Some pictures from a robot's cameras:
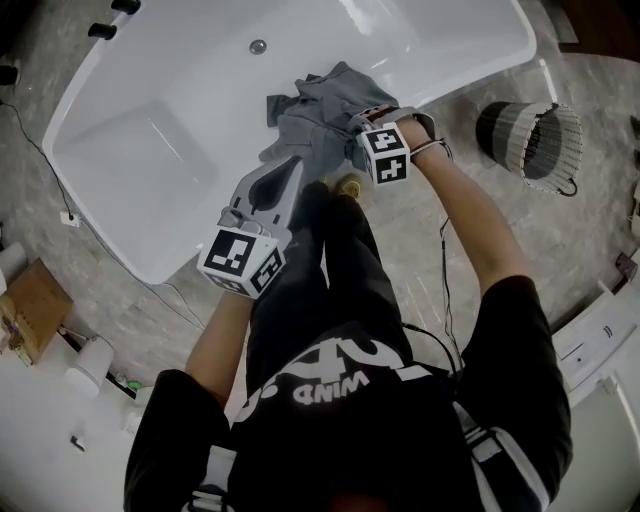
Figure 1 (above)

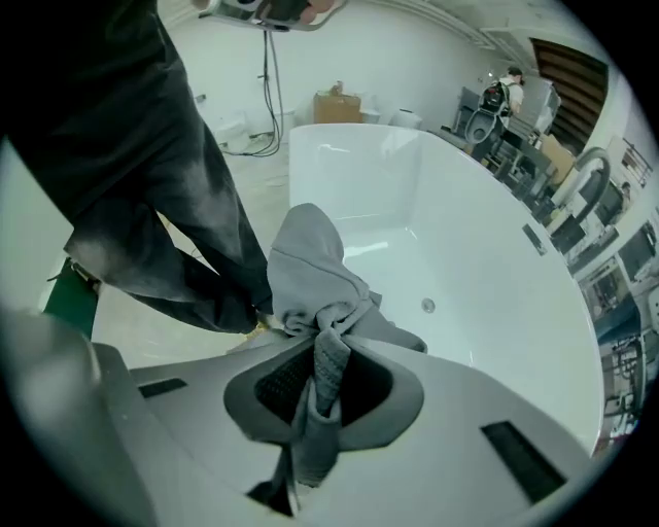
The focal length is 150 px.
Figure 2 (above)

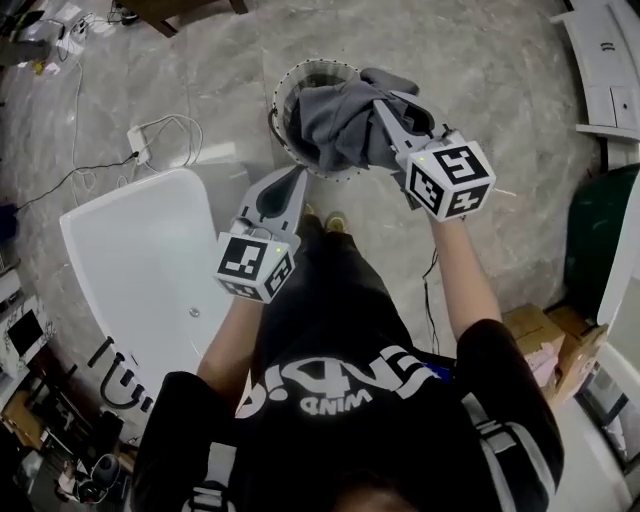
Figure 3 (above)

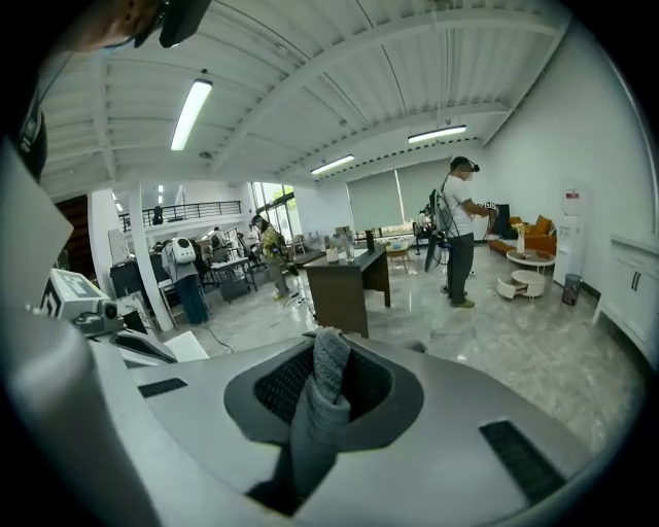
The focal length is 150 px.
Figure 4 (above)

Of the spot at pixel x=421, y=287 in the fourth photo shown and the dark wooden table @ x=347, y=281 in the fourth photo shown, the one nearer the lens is the dark wooden table @ x=347, y=281 in the fourth photo shown.
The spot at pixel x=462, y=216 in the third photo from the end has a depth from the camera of 53 cm.
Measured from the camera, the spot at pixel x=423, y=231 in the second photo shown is 76 cm away.
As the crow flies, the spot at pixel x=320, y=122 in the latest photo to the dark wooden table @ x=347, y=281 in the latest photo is 282 cm.
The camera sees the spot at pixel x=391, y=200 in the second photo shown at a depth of 79 cm.
